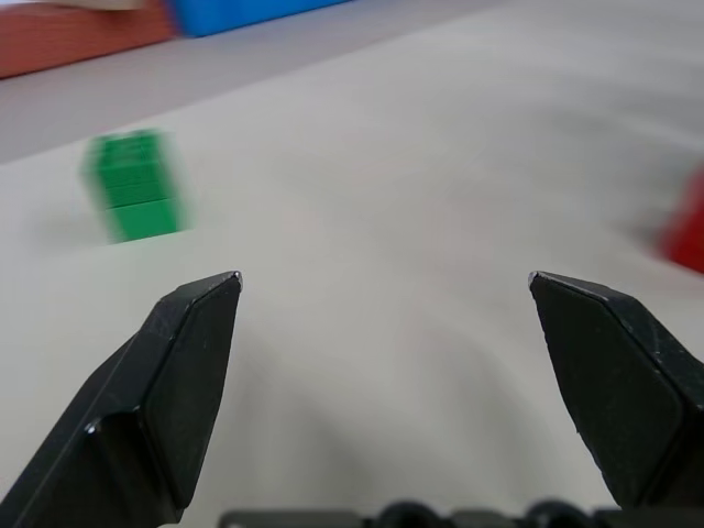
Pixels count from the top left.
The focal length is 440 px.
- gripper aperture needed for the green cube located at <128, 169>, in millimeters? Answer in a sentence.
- The width across the green cube located at <128, 169> works out to 32 mm.
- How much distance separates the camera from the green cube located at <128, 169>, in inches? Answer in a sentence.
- The range from the camera to the green cube located at <128, 169> is 7.5 in.
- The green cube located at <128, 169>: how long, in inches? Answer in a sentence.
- In the real world, the longest dimension of the green cube located at <128, 169> is about 1.9 in.
